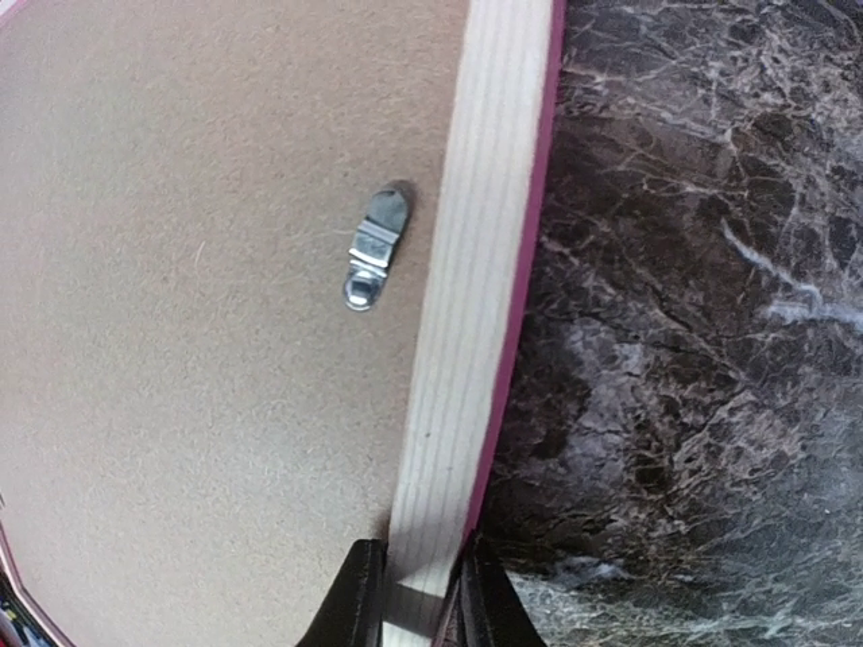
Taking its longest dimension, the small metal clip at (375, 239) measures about 28 mm.
